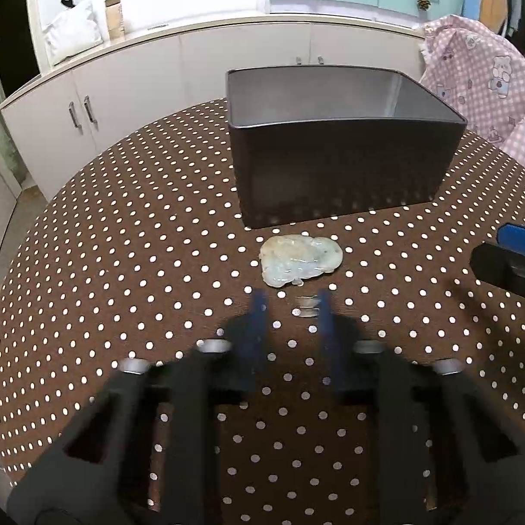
**Which would need the larger protective sleeve, the box seen at (324, 139) or the white charm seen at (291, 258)?**
The box

**Which side edge of the image, right or left, would the pink checked cloth seen at (466, 73) reach first if pushed sideways along the shortest route out?**
Right

**If only the right half of the picture were blacked out, would the pink checked cloth seen at (466, 73) be mostly blacked out too?**
Yes

**If someone subtracted the length of the box seen at (324, 139) from the length of the white charm and got a positive number, did they make an error?**
Yes

